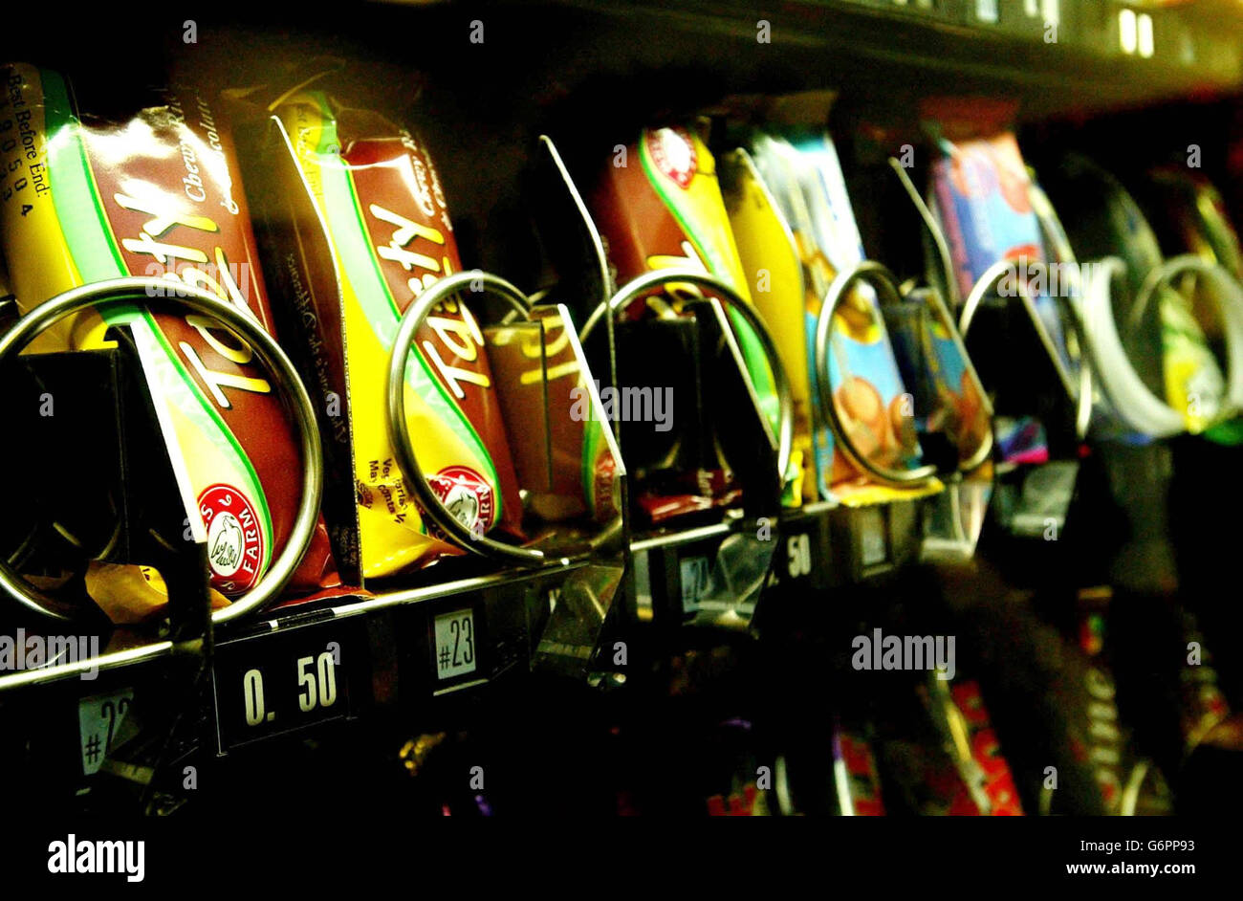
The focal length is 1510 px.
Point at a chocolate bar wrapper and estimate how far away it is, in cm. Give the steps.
Location: (355, 317)
Opposite edges: (317, 82), (440, 556)
Size in the image = sqrt((440 - 317)^2 + (556 - 82)^2) = 490 px
Real size: about 14.5 cm
Depth = focal length * real size / size in the image = 1510 * 14.5 / 490 = 44.7 cm
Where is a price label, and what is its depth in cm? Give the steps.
Location: (278, 684)
Opposite edges: (216, 706), (348, 659)
Size in the image = sqrt((348 - 216)^2 + (706 - 659)^2) = 140 px
Real size: about 3.5 cm
Depth = focal length * real size / size in the image = 1510 * 3.5 / 140 = 37.8 cm
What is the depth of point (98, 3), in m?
0.446
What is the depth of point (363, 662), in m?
0.397
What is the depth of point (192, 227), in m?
0.422
